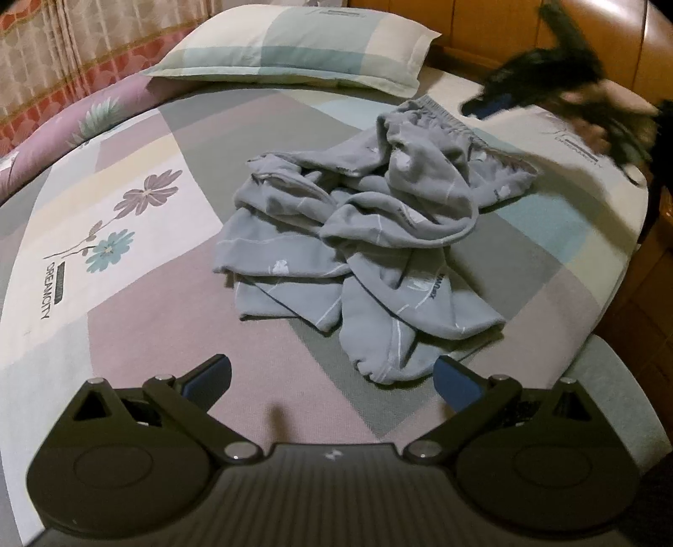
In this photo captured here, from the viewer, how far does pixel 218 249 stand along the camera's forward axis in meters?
0.247

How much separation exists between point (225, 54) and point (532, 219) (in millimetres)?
714

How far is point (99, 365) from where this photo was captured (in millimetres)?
207

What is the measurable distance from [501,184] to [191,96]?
75.5 cm

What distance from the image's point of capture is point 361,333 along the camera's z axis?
0.667 feet

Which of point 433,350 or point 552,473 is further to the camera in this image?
point 433,350

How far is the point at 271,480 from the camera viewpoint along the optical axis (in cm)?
5.1

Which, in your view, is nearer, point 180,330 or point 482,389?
point 482,389

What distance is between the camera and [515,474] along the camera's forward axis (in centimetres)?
4.6

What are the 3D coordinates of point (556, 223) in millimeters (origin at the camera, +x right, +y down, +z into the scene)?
(252, -69, 287)

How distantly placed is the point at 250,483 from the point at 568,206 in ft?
1.389

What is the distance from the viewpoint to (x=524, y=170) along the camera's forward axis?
32.0 cm

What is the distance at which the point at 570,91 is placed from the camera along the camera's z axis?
0.671 ft

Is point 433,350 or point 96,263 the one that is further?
point 96,263

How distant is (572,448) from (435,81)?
2.584 feet

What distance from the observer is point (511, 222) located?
290mm

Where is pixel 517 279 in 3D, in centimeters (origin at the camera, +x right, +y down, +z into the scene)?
(16.2, -0.5, 24.4)

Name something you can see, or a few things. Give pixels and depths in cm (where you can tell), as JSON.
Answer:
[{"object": "wooden headboard", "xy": [496, 38], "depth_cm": 53.0}, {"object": "rolled mauve quilt", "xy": [63, 134]}]
